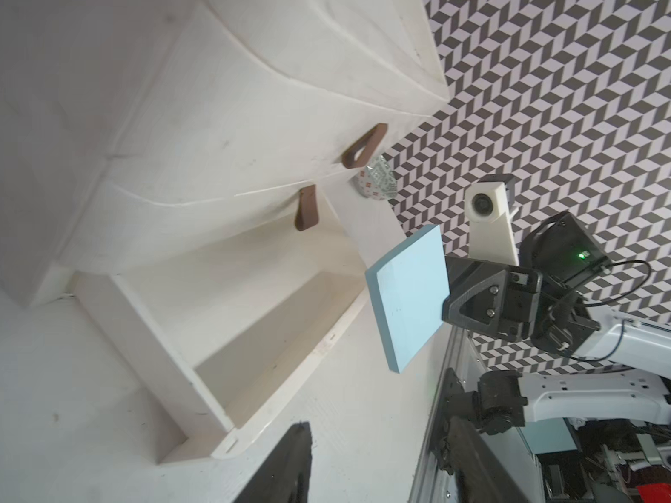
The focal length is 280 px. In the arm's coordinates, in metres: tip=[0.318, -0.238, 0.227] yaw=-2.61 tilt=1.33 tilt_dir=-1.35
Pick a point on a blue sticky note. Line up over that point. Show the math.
Blue sticky note: pixel (408, 285)
Where the gripper would land: (140, 482)
Gap right in the picture ≈ 0.062 m
Gap up in the picture ≈ 0.101 m
Picture right, in the arm's axes = (cos(yaw), sin(yaw)) = (cos(-2.61), sin(-2.61)) = (-0.862, -0.507)
Picture up, in the arm's axes = (-sin(yaw), cos(yaw)) = (0.507, -0.862)
Move = gap right × picture right + gap up × picture up = 0.062 × (-0.862, -0.507) + 0.101 × (0.507, -0.862) = (-0.002, -0.118) m
New position = tip + move = (0.318, -0.238) + (-0.002, -0.118) = (0.316, -0.356) m
Distance to move = √((-0.002)² + (-0.118)²) = 0.118 m
Lined up before the move (within 0.02 m)? 0.118 ≥ 0.02, so no
